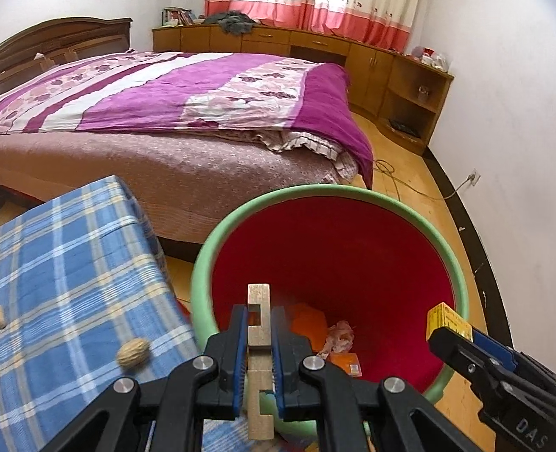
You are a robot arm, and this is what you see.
Could you estimate how far the point at (x=237, y=116) is from the camera? Tell me briefly. -> I'd say 23.2 inches.
Could you estimate how far the point at (x=272, y=201) is from the camera? Tell me briefly. -> I'd say 10.3 inches.
Could you estimate how far the point at (x=203, y=316) is from the camera? Tell me briefly. -> I'd say 6.2 inches.
Could you estimate how far the point at (x=78, y=219) is from the camera? Tell me briefly. -> I'd say 9.5 inches.
Could you estimate how far the point at (x=270, y=124) is from the camera? Tell me briefly. -> I'd say 22.4 inches.
